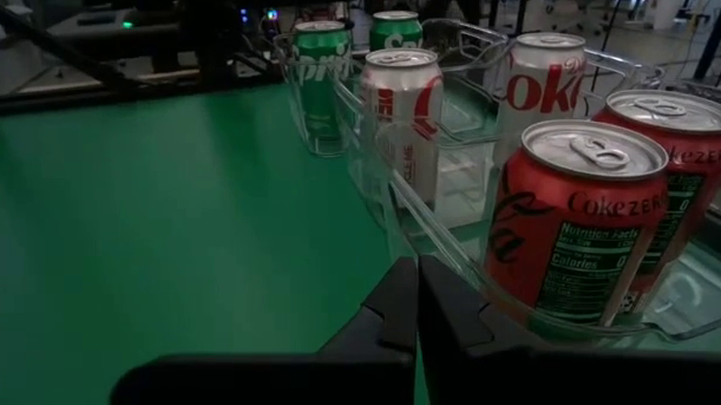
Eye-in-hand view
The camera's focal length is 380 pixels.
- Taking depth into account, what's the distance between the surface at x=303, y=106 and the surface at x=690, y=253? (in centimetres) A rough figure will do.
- 37 centimetres
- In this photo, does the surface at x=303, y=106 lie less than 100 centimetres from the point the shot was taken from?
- Yes
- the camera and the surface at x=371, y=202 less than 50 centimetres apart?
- Yes
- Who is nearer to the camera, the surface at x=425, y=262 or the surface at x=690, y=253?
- The surface at x=425, y=262
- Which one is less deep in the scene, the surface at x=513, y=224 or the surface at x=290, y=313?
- The surface at x=513, y=224
